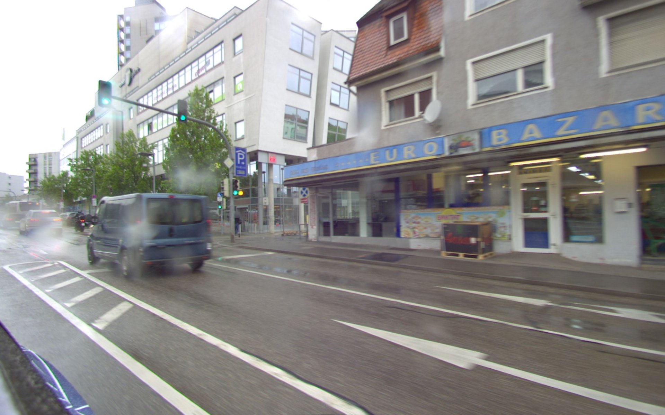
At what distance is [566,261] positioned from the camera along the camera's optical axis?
881 cm

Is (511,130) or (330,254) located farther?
(330,254)

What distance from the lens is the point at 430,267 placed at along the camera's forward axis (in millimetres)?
11718

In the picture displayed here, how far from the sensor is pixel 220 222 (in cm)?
795

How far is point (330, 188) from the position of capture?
16.8 metres

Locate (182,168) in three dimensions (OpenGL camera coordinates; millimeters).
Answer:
(-11700, 2931, -27868)

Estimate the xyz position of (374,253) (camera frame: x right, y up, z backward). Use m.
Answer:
(1.57, -1.52, -11.45)

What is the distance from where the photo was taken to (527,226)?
9.79 meters

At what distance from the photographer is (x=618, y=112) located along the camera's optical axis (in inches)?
287

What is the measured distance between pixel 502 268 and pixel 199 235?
8.37 m

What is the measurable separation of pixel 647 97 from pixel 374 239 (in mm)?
8644

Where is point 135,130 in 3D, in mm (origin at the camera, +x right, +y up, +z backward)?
(-27753, 10655, -50060)

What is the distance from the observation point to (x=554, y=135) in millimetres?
8110

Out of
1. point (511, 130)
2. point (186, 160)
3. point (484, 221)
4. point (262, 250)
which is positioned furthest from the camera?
point (186, 160)

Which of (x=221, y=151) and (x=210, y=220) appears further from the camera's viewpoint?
(x=221, y=151)

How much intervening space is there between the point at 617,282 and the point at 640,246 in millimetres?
979

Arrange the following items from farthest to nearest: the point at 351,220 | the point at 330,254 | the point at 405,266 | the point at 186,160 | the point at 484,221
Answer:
the point at 186,160, the point at 351,220, the point at 405,266, the point at 330,254, the point at 484,221

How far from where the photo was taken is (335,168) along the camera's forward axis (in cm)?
1303

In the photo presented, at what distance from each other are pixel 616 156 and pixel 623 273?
9.20 ft

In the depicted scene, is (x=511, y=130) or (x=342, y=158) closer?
(x=511, y=130)

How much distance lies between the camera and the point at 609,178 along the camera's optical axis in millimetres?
8462

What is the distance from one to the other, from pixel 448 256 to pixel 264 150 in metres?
23.1

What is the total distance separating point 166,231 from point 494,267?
883 cm
